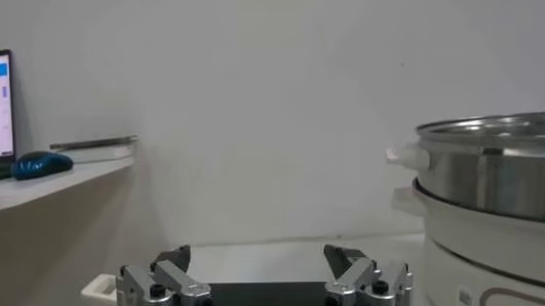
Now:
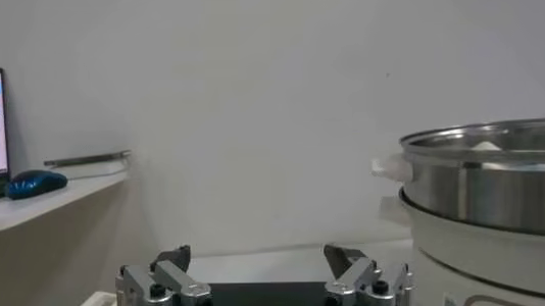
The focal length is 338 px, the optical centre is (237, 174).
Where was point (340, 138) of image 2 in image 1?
[351, 128]
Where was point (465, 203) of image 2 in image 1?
[485, 191]
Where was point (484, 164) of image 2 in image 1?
[506, 151]
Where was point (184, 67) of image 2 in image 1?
[193, 52]
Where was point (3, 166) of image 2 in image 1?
[9, 149]
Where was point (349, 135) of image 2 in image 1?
[360, 125]
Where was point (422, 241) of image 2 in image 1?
[436, 231]
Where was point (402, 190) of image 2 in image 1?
[416, 180]
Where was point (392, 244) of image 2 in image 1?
[401, 238]
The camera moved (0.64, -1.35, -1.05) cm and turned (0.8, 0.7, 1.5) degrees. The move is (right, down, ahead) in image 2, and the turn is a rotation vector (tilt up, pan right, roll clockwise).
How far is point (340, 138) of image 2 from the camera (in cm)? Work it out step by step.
Match in image 1: (351, 128)
Lens distortion: small
Corrected for the turn = (351, 128) rotated by (-0.8, -0.7, -1.5) degrees = (345, 130)
Shift in y = 130 - 138 = -8 px, too small to triangulate
Depth ≈ 67.7 cm
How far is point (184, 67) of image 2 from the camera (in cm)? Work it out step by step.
Match in image 1: (193, 52)
Lens distortion: small
Corrected for the turn = (193, 52) rotated by (-0.8, -0.7, -1.5) degrees = (186, 58)
Shift in y = 58 - 67 = -9 px, too small to triangulate
Depth ≈ 68.8 cm
